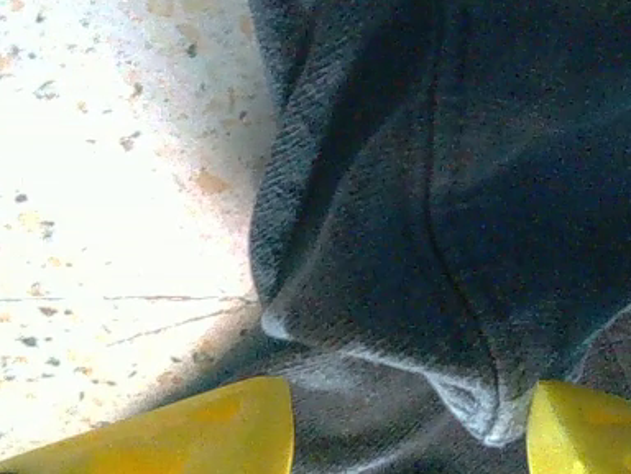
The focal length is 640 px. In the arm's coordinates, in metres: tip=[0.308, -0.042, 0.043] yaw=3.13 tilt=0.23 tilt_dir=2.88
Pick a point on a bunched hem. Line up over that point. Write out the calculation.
Bunched hem: pixel (442, 277)
Going straight down, the gripper lands at: (391, 346)
Offset right in the picture ≈ 0.005 m
Offset up in the picture ≈ 0.023 m
Picture right, in the arm's axes = (cos(yaw), sin(yaw)) = (cos(3.13), sin(3.13)) = (-1.000, 0.012)
Picture up, in the arm's axes = (-sin(yaw), cos(yaw)) = (-0.012, -1.000)
Move = offset right × picture right + offset up × picture up = 0.005 × (-1.000, 0.012) + 0.023 × (-0.012, -1.000) = (-0.005, -0.023) m
Target = tip + move = (0.308, -0.042) + (-0.005, -0.023) = (0.303, -0.065) m
Length of the move = √((-0.005)² + (-0.023)²) = 0.024 m
Already lined up (within 0.02 m)? 0.024 ≥ 0.02, so no
